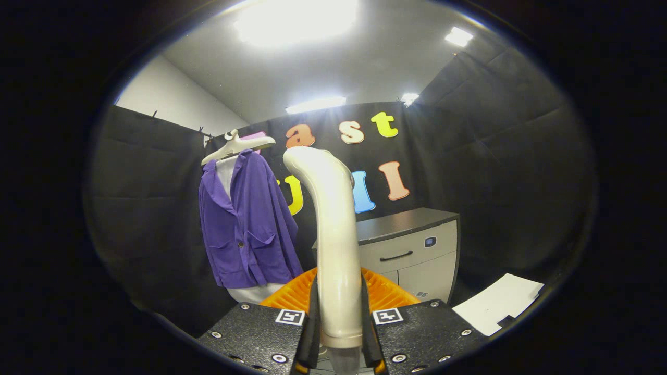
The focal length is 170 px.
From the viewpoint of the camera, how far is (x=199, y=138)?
109.1 centimetres

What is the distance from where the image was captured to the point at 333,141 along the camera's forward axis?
1.20 m

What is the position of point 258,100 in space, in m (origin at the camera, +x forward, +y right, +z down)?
(2.518, -1.534, -2.057)

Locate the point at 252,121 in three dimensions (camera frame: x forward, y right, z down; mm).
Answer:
(3232, -1983, -1932)

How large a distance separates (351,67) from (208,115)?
239.7 cm

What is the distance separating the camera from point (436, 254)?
0.47m

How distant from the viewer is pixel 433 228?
0.47 m

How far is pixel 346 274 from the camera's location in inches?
4.11

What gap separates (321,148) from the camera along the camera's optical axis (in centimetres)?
119.1

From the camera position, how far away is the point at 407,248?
48.1 centimetres

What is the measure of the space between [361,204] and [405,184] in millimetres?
354

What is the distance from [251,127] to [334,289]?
1.47 meters

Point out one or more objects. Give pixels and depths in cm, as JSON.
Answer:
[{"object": "steamer handle", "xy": [333, 234], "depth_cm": 12.4}, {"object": "purple jacket", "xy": [245, 224], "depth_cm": 50.9}]

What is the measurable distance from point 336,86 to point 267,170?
2929 millimetres

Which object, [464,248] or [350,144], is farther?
[350,144]

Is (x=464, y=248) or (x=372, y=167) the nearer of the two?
(x=464, y=248)

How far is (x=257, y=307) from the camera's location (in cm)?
6.2

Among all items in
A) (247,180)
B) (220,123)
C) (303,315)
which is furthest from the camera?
(220,123)
